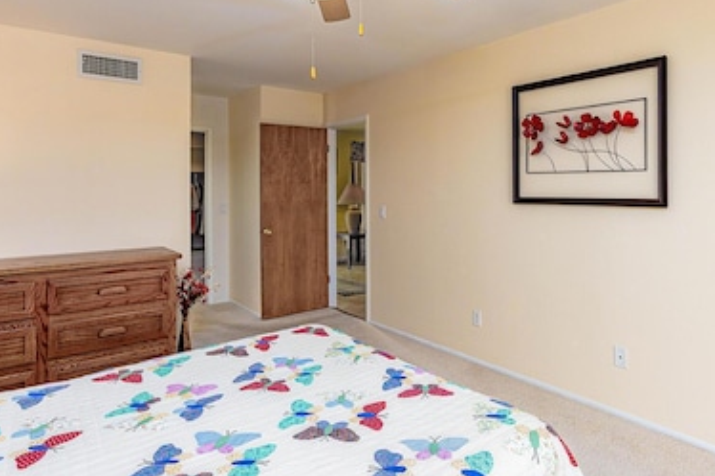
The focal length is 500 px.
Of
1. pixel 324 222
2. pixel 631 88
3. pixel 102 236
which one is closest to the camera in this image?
pixel 631 88

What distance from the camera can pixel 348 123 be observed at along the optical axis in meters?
5.04

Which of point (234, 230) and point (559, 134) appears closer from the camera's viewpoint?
point (559, 134)

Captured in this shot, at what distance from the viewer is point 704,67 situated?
88.8 inches

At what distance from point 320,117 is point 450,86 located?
1.97m

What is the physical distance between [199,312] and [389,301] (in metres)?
2.07

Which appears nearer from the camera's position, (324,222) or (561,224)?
(561,224)

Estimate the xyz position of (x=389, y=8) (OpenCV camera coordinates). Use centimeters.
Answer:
(19, -134, 277)

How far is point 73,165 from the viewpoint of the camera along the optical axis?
12.0 ft

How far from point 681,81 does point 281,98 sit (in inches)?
147

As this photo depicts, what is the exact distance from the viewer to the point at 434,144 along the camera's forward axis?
398 cm

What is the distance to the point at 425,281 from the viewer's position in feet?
13.9

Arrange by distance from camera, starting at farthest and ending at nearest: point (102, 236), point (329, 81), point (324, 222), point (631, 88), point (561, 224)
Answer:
1. point (324, 222)
2. point (329, 81)
3. point (102, 236)
4. point (561, 224)
5. point (631, 88)

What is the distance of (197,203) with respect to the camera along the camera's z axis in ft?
19.9

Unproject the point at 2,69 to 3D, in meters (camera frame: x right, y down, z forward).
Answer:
(-2.22, -1.10, 3.37)

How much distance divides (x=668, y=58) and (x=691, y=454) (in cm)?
203

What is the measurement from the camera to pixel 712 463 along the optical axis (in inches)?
92.5

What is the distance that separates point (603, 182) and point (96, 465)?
265 centimetres

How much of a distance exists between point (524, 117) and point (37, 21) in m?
3.14

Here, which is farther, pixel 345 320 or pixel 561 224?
pixel 345 320

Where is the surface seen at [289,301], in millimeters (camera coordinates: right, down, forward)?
(-653, 614, 5408)

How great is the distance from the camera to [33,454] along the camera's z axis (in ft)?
5.01

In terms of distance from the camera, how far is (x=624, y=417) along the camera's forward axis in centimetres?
283
